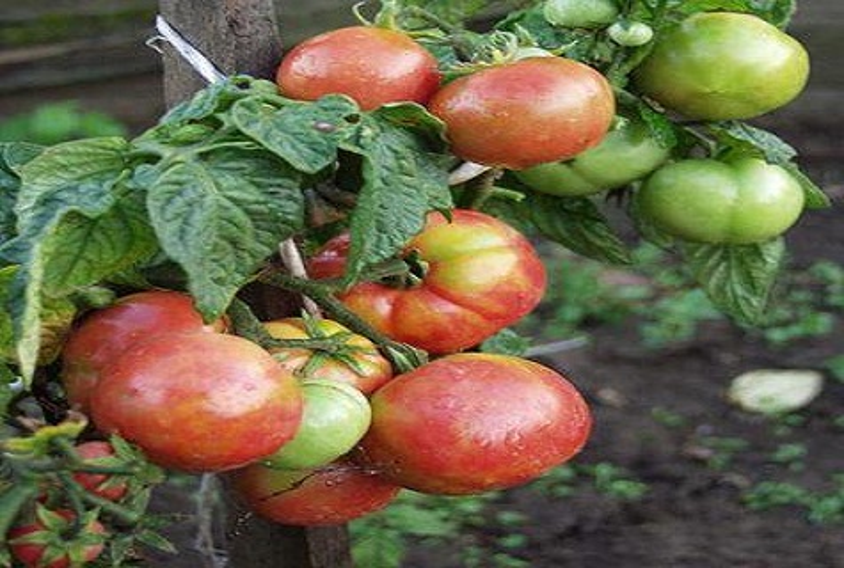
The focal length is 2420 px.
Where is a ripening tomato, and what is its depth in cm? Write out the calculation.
Position in the image: (450, 283)
Edges: (340, 297), (544, 270)
Size in pixels = √((544 - 340)² + (297 - 270)²) = 206 px
Physical size ≈ 7.3 cm
Distance = focal length × physical size / size in pixels = 2420 × 7.3 / 206 = 85.8 cm
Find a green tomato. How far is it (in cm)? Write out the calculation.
Position in the image: (722, 201)
Edges: (636, 199), (802, 201)
Size in pixels = √((802 - 636)² + (201 - 199)²) = 166 px
Physical size ≈ 6.5 cm
Distance = focal length × physical size / size in pixels = 2420 × 6.5 / 166 = 94.8 cm
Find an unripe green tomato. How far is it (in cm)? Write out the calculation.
Position in the image: (724, 68)
Edges: (635, 71), (807, 64)
Size in pixels = √((807 - 635)² + (71 - 64)²) = 172 px
Physical size ≈ 6.5 cm
Distance = focal length × physical size / size in pixels = 2420 × 6.5 / 172 = 91.5 cm
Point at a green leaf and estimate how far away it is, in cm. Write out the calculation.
Position in the image: (393, 183)
Edges: (352, 281), (413, 105)
Size in pixels = √((413 - 352)² + (281 - 105)²) = 186 px
Physical size ≈ 6.2 cm
Distance = focal length × physical size / size in pixels = 2420 × 6.2 / 186 = 80.7 cm
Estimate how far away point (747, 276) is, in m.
1.00
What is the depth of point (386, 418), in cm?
80.5
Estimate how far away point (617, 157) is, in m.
0.94
